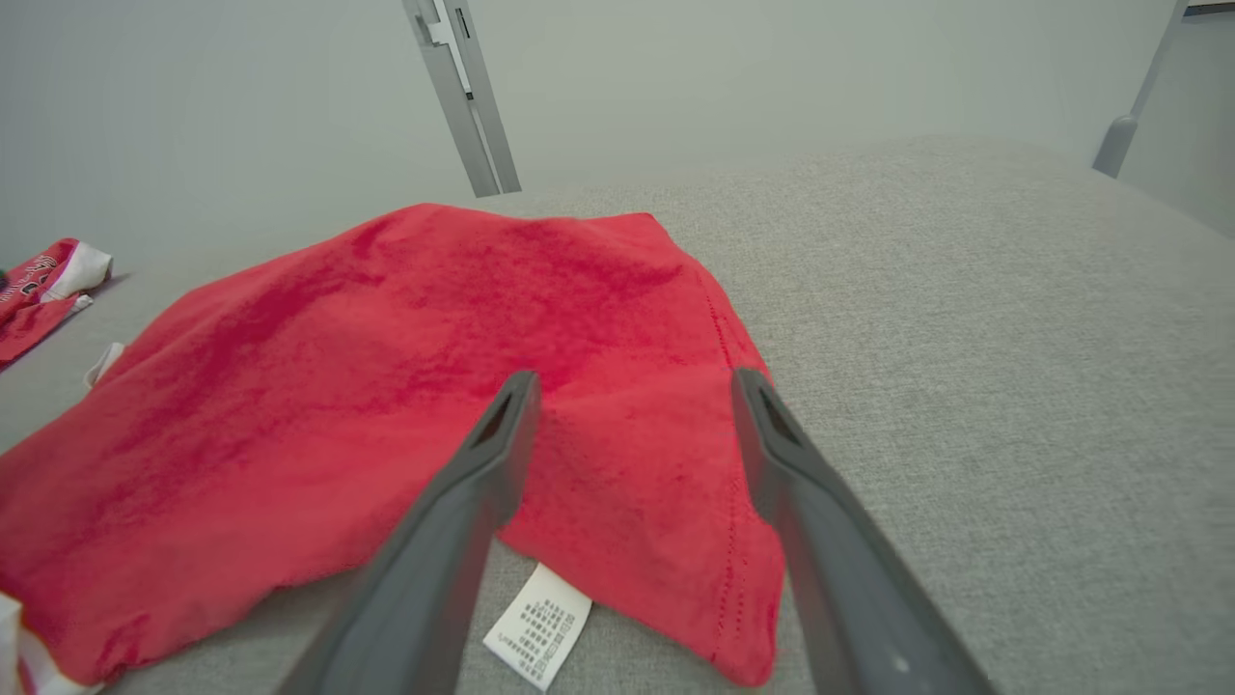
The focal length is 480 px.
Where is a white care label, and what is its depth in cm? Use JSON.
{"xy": [537, 628], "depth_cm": 15.2}
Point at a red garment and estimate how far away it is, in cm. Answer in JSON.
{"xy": [229, 474], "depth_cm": 20.4}
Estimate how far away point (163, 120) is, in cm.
67.7
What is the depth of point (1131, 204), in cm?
28.6
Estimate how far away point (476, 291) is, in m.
0.229
